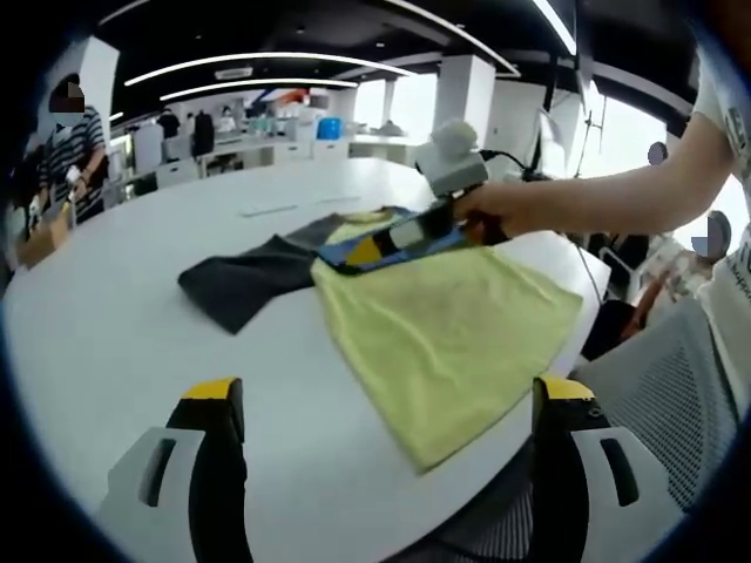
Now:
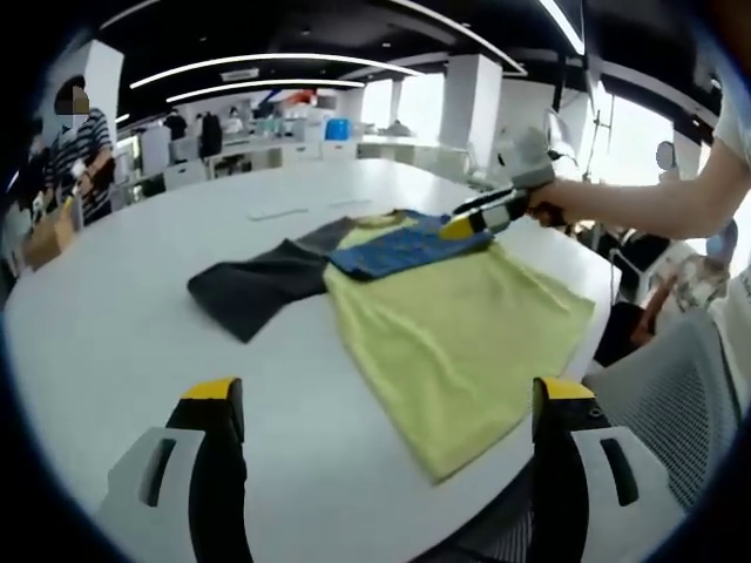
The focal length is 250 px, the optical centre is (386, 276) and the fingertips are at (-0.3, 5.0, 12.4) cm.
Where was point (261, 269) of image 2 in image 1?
[251, 263]
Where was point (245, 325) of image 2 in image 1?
[234, 318]
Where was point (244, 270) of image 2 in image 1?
[235, 264]
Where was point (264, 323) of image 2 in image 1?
[253, 315]
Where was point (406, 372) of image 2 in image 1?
[391, 363]
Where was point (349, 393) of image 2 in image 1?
[335, 383]
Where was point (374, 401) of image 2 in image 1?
[359, 389]
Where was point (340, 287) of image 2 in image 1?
[328, 281]
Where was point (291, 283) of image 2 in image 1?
[280, 277]
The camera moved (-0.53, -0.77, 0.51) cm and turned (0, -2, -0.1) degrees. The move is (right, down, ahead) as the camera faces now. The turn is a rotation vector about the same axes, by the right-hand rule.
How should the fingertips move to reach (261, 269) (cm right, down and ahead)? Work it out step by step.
In image 1: (251, 263)
Lens distortion: too large to triangulate
Depth by eye ≈ 31.2 cm
Right of the camera ≈ -17.2 cm
Down from the camera ≈ -1.1 cm
From the fingertips = (right, down, depth) − fingertips = (-17.2, -1.1, 31.2) − (-0.3, 5.0, 12.4) = (-16.9, -6.1, 18.8) cm
If I closed now, would that point be between the fingertips? no
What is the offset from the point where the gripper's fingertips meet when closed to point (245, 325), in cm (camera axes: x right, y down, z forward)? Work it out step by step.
In image 1: (234, 318)
Lens distortion: too large to triangulate
Depth by eye ≈ 23.5 cm
Right of the camera ≈ -15.2 cm
Down from the camera ≈ 5.3 cm
From the fingertips = (right, down, depth) − fingertips = (-15.2, 5.3, 23.5) − (-0.3, 5.0, 12.4) = (-14.9, 0.3, 11.1) cm
If I closed now, would that point be between the fingertips? no
